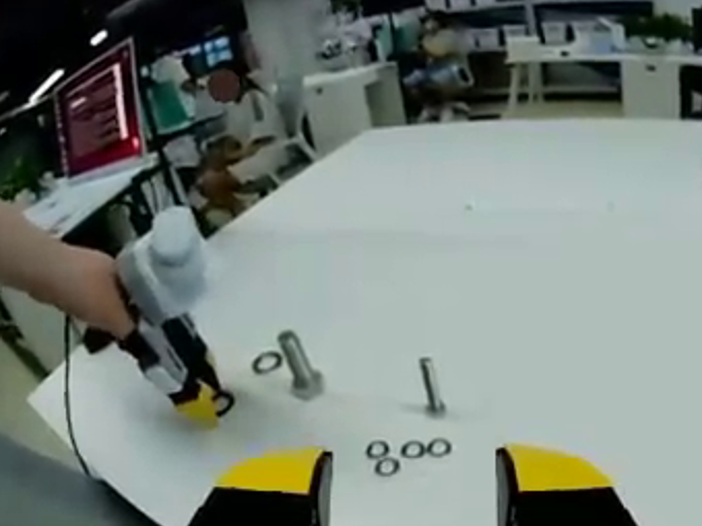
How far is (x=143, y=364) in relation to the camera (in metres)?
0.335

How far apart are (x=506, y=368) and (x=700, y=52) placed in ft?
11.867

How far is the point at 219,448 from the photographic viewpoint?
36.5 centimetres

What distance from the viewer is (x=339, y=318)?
19.73 inches

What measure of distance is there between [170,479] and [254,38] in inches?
262.09

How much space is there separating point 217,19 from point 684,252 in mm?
6320

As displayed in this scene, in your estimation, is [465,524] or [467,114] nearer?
[465,524]

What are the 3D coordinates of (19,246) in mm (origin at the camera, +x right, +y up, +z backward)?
(-253, 12, -262)

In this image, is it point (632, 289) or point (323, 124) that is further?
point (323, 124)

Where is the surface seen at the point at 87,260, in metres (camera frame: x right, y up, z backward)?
(-0.213, 0.001, -0.308)

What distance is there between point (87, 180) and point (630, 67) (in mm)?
3053

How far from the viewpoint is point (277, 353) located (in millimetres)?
471

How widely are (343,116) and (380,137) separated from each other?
110.83 inches

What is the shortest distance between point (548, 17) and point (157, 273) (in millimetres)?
5689

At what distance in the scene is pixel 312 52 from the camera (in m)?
5.712

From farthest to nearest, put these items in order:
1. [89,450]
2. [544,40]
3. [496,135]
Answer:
[544,40]
[496,135]
[89,450]

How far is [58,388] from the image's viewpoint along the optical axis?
0.513 m

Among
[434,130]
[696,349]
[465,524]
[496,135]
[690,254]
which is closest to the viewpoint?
[465,524]

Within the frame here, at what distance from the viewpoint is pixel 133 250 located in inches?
12.05

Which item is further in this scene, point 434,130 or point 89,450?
point 434,130

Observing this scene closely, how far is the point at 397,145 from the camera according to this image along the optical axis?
1123 millimetres

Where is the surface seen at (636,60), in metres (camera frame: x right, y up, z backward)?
(1.867, 1.367, -2.232)

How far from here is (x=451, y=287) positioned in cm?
49.9
